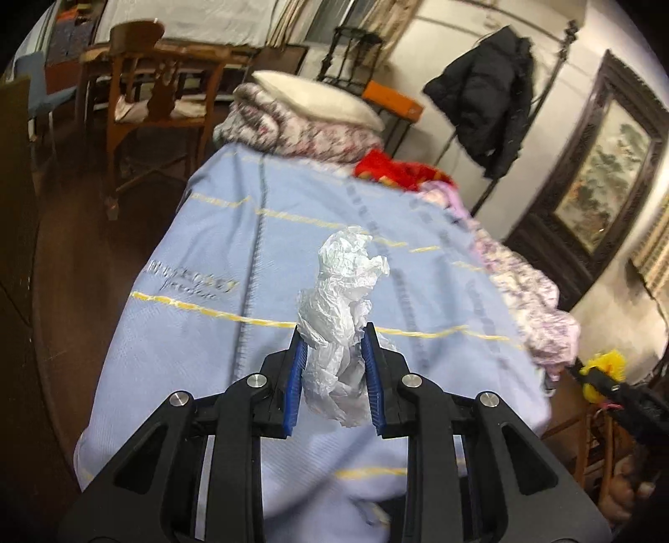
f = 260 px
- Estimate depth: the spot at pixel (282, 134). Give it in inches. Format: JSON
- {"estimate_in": 34}
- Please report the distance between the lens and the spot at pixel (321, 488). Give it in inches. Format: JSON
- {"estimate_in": 5}
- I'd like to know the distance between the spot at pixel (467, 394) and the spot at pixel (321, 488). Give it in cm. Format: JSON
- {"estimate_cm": 17}
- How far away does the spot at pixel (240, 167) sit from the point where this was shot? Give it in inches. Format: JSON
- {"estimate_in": 15}
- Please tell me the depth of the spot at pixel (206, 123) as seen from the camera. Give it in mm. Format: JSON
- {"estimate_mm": 780}
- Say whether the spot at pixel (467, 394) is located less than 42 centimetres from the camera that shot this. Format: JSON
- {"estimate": true}
